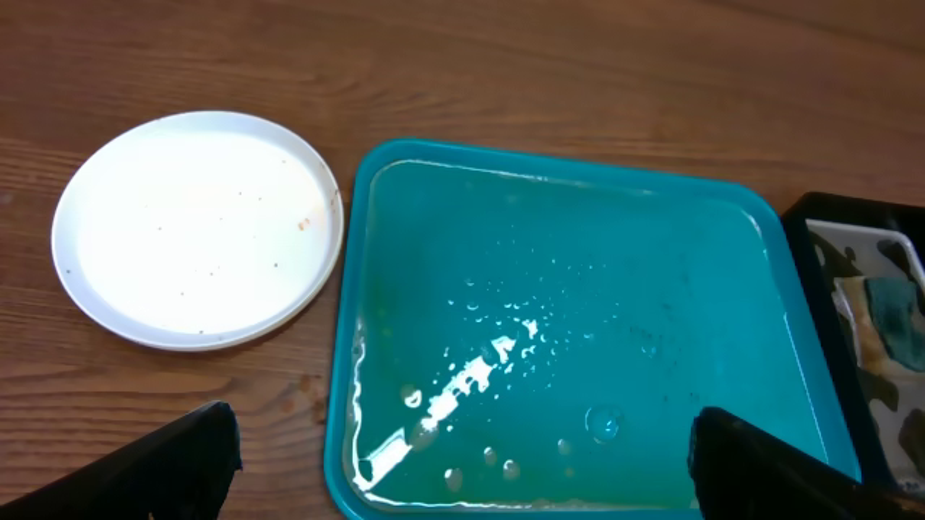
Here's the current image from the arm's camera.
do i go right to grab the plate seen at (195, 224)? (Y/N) N
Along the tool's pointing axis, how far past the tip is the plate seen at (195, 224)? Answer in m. Still 0.256 m.
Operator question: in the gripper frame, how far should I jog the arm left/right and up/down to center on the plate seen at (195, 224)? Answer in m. Move the gripper 0.201 m left and 0.057 m down.
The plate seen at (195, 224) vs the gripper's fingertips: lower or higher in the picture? In the picture, the plate seen at (195, 224) appears higher than the gripper's fingertips.
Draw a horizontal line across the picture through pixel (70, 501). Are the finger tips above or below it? The finger tips appear above pixel (70, 501) in the picture.
